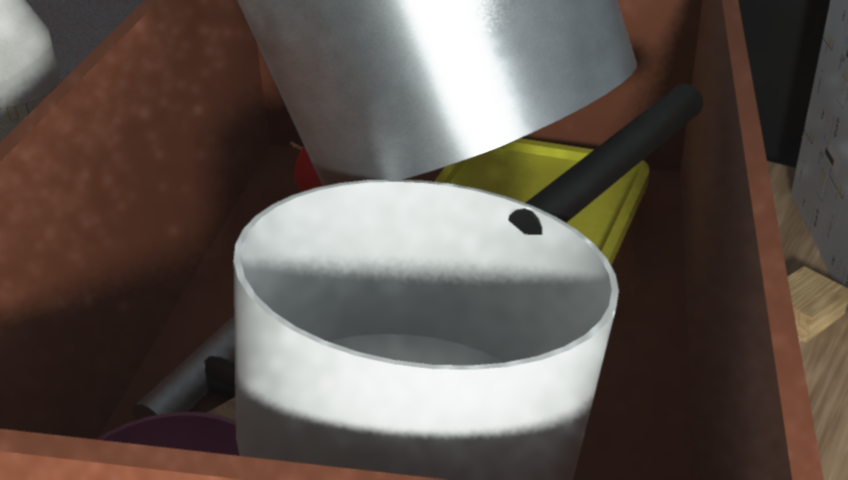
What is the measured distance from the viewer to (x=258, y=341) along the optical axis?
16.76 inches

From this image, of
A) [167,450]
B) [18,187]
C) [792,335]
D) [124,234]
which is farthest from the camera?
[124,234]

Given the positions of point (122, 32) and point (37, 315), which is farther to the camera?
point (122, 32)

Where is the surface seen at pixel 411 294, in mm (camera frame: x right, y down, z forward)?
(-7, 30, 567)

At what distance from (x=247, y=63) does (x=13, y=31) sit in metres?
0.222

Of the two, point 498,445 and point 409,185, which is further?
point 409,185

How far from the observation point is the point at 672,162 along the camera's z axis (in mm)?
926

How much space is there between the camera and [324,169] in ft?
1.877

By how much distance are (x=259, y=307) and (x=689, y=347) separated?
40.3cm

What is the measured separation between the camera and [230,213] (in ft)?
2.937

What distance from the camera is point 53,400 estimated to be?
61.9 centimetres

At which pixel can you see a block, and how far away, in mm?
[815,302], 742 mm

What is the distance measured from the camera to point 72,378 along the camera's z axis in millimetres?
640

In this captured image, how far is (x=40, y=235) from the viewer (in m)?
0.590

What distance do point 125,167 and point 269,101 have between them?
289 mm

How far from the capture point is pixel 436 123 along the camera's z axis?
0.515 m

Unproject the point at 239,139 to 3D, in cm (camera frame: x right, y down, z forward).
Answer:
(-15.9, -8.7, 90.4)

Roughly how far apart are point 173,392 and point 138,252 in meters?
0.105
